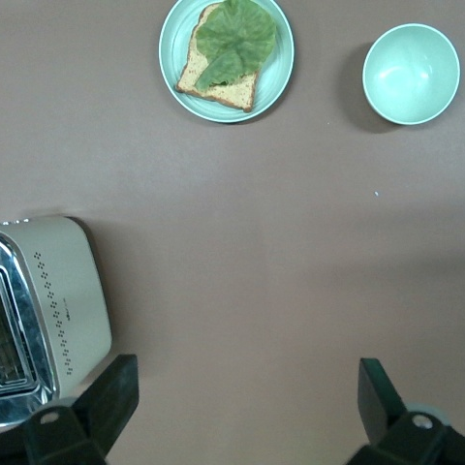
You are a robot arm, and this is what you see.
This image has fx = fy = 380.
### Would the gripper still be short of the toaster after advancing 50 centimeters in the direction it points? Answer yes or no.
no

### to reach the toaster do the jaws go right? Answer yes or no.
no

